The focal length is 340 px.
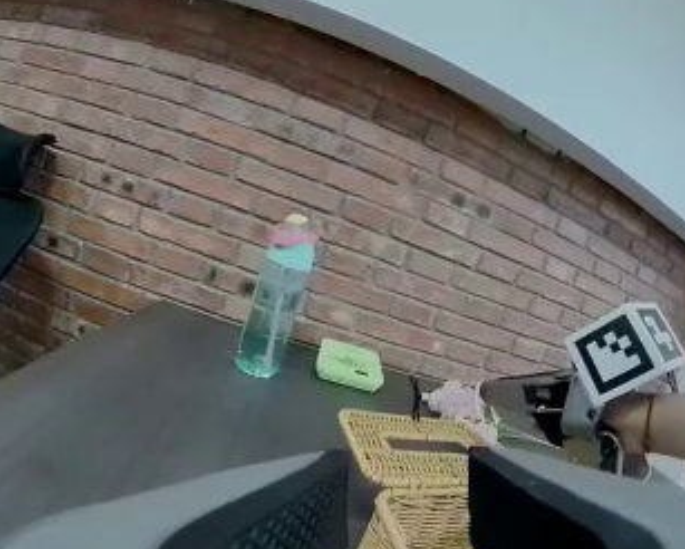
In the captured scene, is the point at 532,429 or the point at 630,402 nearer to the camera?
the point at 630,402

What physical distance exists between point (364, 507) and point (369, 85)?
79.8cm

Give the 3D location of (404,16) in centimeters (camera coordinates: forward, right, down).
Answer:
(58.1, 10.3, -52.4)

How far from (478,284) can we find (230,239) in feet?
1.957

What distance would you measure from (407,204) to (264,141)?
350 mm

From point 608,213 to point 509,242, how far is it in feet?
1.175

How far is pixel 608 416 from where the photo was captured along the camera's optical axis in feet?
0.687

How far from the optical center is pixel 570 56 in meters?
0.596

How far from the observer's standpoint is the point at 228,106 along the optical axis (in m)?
0.720

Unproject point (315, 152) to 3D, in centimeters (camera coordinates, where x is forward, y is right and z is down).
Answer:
(74.0, -6.5, -27.0)

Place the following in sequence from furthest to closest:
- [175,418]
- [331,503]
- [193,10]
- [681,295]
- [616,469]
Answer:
1. [681,295]
2. [193,10]
3. [175,418]
4. [616,469]
5. [331,503]

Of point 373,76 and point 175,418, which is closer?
point 175,418

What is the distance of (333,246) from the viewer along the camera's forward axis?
766mm

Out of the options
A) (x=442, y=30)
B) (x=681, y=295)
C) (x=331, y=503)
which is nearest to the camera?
(x=331, y=503)

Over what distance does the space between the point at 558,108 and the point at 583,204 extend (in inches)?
12.25

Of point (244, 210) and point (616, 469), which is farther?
point (244, 210)

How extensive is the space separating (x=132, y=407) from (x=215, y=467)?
13.3cm

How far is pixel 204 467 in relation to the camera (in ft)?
1.058

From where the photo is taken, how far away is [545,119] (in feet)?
2.027

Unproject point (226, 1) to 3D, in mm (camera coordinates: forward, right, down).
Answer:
(683, -303, -641)

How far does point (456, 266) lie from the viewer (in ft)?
2.571

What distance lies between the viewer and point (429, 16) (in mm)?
582

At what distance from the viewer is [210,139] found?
2.389ft
